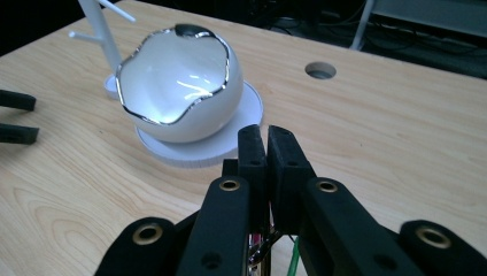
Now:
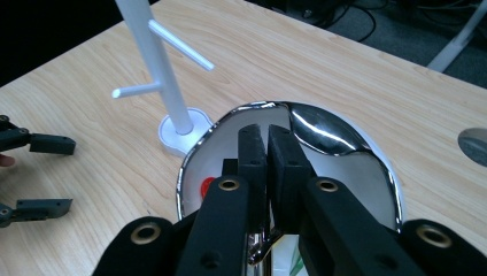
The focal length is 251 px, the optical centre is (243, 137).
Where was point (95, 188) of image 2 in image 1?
[56, 126]
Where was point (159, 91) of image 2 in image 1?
[101, 45]
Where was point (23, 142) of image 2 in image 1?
out of view
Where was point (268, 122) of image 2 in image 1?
[169, 42]
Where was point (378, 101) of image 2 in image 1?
[259, 55]
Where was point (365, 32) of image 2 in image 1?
hidden
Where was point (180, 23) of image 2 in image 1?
[116, 25]
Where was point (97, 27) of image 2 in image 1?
hidden
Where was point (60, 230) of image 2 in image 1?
[30, 153]
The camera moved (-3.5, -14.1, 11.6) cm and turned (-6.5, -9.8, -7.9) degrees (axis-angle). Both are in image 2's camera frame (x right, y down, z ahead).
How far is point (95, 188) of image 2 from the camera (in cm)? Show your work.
Same point in image 1: (56, 126)
Lens distortion: small
Corrected for the turn = (56, 126) rotated by (6.5, 9.8, 7.9) degrees = (118, 79)
Shift in y = 79 - 188 = -109 px
Pixels from centre = 79 - 137 = -58 px
Depth = (focal length * move down - pixels from centre * move ahead) / shift = (251 * (-14.1) - (-58) * 11.6) / (-109) = (-3539.1 - (-672.8)) / (-109) = -2866.3 / (-109) = 26.3 cm
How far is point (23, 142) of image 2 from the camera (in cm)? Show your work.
Same point in image 1: out of view, so can't triangulate
Depth by eye ≈ 25.7 cm
